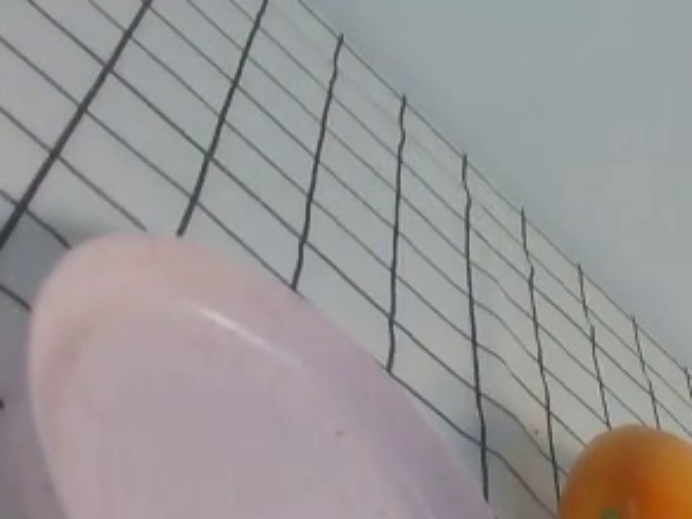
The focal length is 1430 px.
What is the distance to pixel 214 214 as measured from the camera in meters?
0.508

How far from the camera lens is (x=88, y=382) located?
1.229 feet

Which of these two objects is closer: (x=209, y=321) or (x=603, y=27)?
(x=209, y=321)

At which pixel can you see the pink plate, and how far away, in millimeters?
[261, 513], 394 millimeters

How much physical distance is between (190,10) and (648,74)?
0.263m

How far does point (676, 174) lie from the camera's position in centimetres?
78.4

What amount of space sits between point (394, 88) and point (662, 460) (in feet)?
1.066

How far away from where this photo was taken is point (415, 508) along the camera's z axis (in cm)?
45.3

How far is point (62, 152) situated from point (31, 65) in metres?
0.042

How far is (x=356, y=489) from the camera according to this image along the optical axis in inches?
17.29

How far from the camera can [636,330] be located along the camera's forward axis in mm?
822

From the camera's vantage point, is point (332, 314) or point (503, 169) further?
point (503, 169)

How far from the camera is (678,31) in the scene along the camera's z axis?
0.741 meters

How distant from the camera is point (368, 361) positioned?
467 millimetres

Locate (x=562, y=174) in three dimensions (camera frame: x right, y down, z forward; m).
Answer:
(0.120, -0.047, 0.787)

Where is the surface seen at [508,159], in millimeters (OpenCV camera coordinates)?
(89, -55, 784)

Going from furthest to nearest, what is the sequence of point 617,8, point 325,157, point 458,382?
1. point 617,8
2. point 325,157
3. point 458,382

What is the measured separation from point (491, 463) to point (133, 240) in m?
0.193
